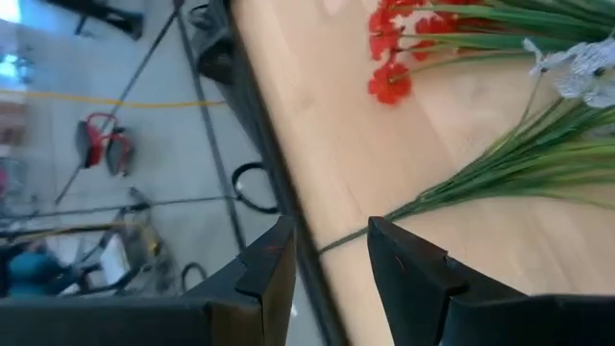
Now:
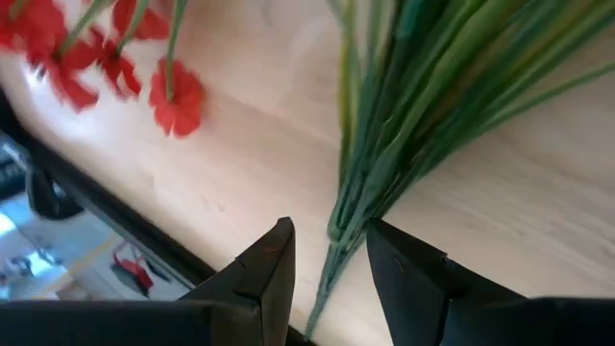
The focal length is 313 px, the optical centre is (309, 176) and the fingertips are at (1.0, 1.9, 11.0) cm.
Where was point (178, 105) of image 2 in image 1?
[391, 87]
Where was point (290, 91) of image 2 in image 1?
[456, 126]
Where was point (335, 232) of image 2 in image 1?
[431, 194]
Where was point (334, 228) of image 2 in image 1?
[432, 191]
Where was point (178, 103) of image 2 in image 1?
[392, 87]
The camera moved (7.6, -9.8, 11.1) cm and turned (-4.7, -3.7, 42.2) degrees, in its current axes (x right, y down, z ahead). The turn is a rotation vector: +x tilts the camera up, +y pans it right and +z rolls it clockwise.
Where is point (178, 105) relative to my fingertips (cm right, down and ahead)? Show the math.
In image 1: (391, 87)
Lens distortion: small
Corrected for the turn = (391, 87) rotated by (4.7, 3.7, -42.2) degrees = (320, 18)
Disparity in x = 320 - 178 = 142 px
Pixels from centre = 320 - 309 = 11 px
Depth = (focal length * move right - pixels from centre * move ahead) / disparity = (313 * 7.6 - 11 * 11.1) / 142 = (2378.8 - 122.1) / 142 = 2256.7 / 142 = 15.9 cm
Right of the camera = (x - centre x) * depth / focal length = (178 - 309) * 15.9 / 313 = -6.7 cm
Down from the camera = (y - centre y) * depth / focal length = (105 - 176) * 15.9 / 313 = -3.6 cm
From the fingertips = (right, down, depth) - fingertips = (-6.7, -3.6, 15.9) - (1.0, 1.9, 11.0) = (-7.7, -5.5, 4.9) cm
Between the fingers? no
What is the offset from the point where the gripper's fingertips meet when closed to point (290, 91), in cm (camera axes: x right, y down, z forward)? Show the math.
In image 1: (456, 126)
Lens distortion: small
Corrected for the turn = (456, 126) rotated by (4.7, 3.7, -42.2) degrees = (398, 1)
Disparity in x = 398 - 290 = 108 px
Pixels from centre = 398 - 309 = 89 px
Depth = (focal length * move right - pixels from centre * move ahead) / disparity = (313 * 7.6 - 89 * 11.1) / 108 = (2378.8 - 987.9) / 108 = 1390.9 / 108 = 12.9 cm
Right of the camera = (x - centre x) * depth / focal length = (290 - 309) * 12.9 / 313 = -0.8 cm
Down from the camera = (y - centre y) * depth / focal length = (91 - 176) * 12.9 / 313 = -3.5 cm
From the fingertips = (right, down, depth) - fingertips = (-0.8, -3.5, 12.9) - (1.0, 1.9, 11.0) = (-1.8, -5.4, 1.9) cm
Between the fingers? no
